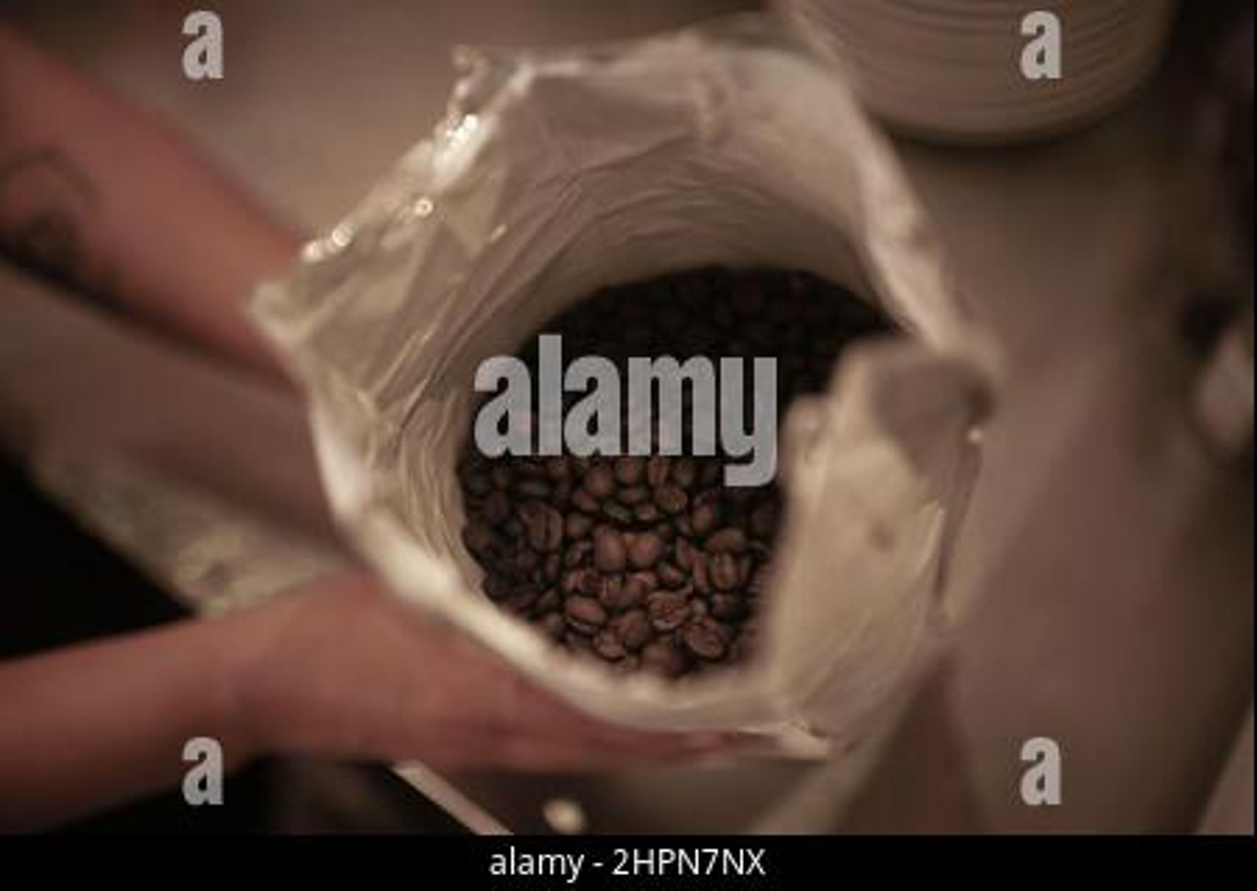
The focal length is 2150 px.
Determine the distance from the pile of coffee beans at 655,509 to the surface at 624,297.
roughly 2.9in
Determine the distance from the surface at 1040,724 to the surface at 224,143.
roughly 15.0in
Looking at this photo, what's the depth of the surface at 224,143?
roughly 33.1in
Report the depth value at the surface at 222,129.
roughly 33.2in
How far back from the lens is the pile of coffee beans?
roughly 25.7in
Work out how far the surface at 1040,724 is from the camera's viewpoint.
roughly 30.0in
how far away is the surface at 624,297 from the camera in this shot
roughly 27.0in
